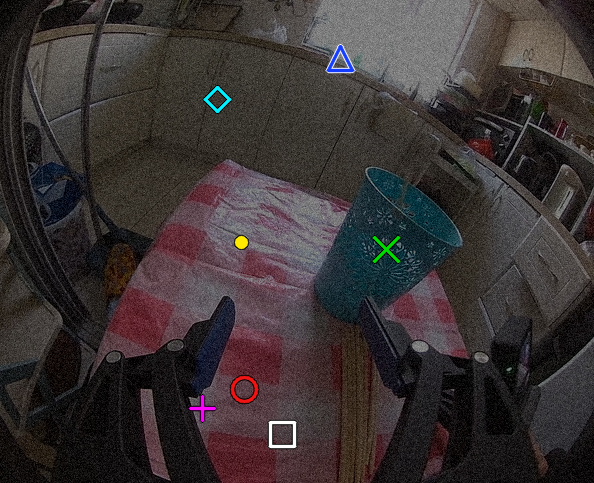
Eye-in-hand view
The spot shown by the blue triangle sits 122 cm from the camera.
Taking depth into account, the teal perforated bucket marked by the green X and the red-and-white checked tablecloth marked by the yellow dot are 19 cm apart.
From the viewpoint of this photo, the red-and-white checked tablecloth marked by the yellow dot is 30 cm away.
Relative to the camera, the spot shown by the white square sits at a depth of 14 cm.
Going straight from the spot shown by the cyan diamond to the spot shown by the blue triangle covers 94 cm.
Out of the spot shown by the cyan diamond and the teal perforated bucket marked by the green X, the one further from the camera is the spot shown by the cyan diamond.
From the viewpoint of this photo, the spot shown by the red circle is 17 cm away.
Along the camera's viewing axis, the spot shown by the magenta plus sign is 14 cm out.
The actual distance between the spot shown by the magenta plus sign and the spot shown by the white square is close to 7 cm.
